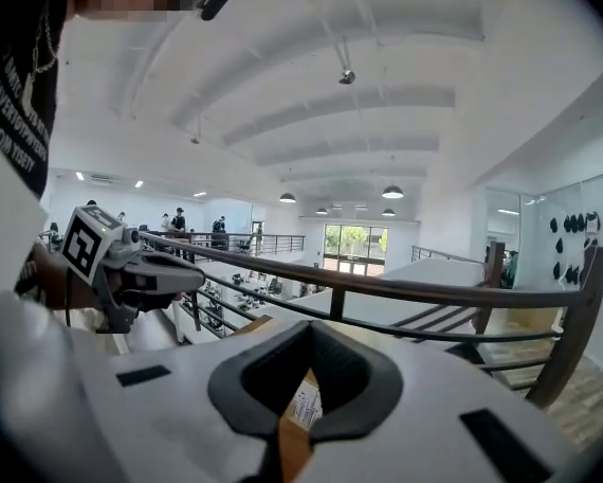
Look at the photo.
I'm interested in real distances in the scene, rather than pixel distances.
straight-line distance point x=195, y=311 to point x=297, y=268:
134 centimeters.
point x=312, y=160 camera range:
468 centimeters.
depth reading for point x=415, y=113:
223 centimeters.
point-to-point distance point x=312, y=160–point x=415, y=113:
311 centimeters.
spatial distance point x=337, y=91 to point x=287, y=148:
245 centimeters.
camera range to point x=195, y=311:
139 centimeters.
